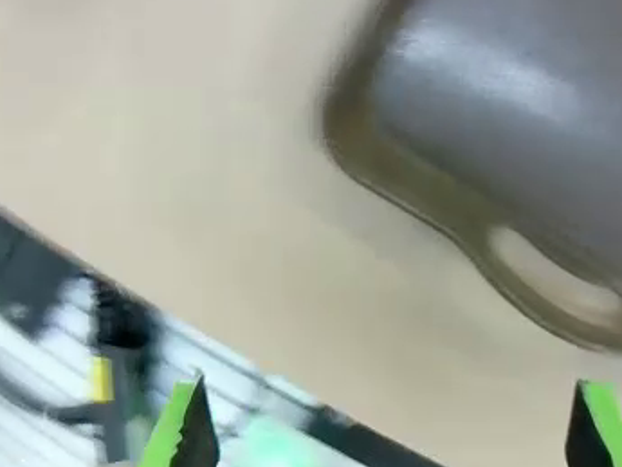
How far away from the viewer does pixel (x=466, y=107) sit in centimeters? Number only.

29.8

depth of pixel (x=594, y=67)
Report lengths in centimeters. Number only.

28.2

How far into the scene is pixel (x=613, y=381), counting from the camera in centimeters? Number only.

32.3

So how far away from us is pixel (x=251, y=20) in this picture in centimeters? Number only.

30.7

